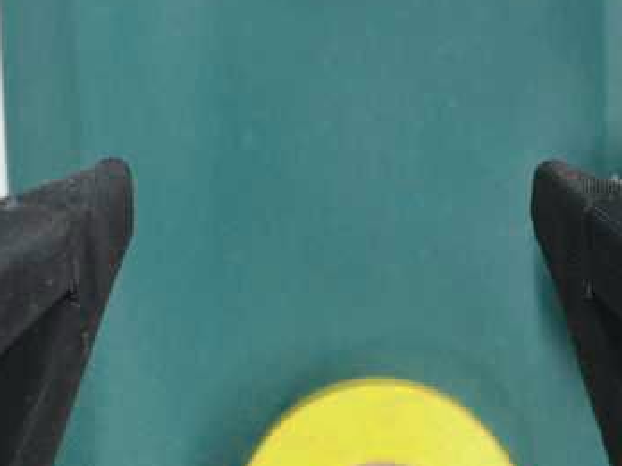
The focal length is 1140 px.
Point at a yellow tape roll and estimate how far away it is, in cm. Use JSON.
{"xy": [360, 427], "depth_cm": 28.5}
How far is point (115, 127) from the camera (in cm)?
30.9
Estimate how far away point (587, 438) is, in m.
0.305
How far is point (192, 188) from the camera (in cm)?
30.8
